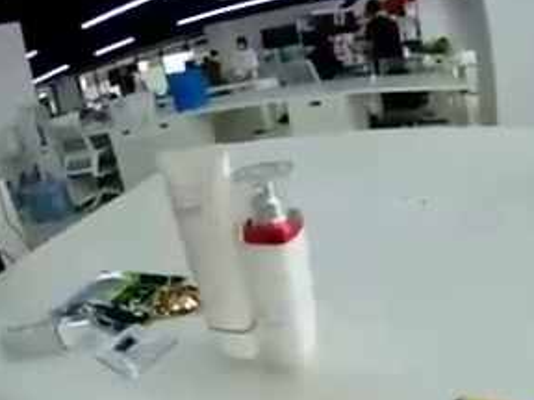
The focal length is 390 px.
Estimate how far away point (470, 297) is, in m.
0.322
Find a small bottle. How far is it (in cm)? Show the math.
Position in the image: (277, 267)
Endpoints: (245, 278), (309, 270)
Apparent span = √((309 − 245)² + (278 − 270)²) = 64 px
Real span ≈ 4.7 cm
Depth = focal length × real span ÷ apparent span = 390 × 4.7 ÷ 64 = 28.6 cm
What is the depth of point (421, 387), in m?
0.248
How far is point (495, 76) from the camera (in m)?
1.919
